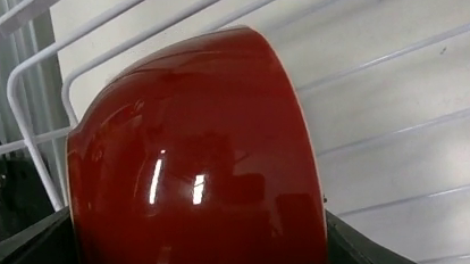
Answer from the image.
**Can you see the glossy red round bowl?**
Yes

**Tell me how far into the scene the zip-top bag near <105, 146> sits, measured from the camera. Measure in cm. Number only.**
Can't see any zip-top bag

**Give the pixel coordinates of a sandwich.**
No sandwich in this image

